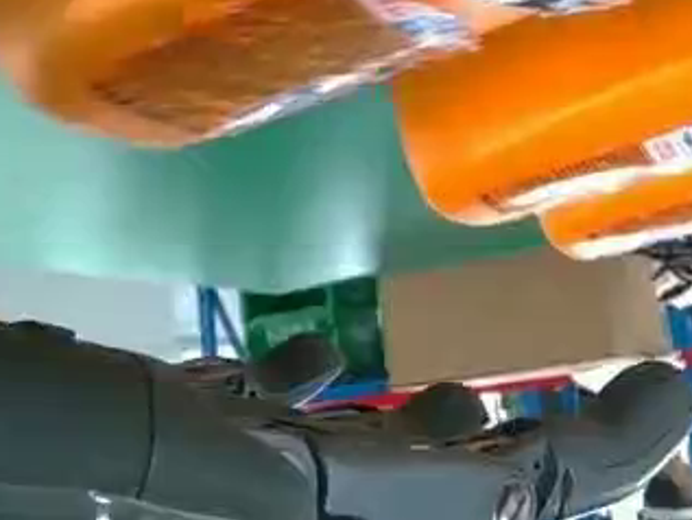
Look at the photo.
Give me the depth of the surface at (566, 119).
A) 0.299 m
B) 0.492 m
A)
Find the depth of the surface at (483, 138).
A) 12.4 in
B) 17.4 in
A)
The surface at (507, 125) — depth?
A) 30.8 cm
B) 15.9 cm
A)
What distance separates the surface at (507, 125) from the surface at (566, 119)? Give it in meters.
0.020 m
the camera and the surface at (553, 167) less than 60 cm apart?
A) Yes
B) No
A)
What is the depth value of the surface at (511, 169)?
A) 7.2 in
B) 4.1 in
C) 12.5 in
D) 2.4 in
C)
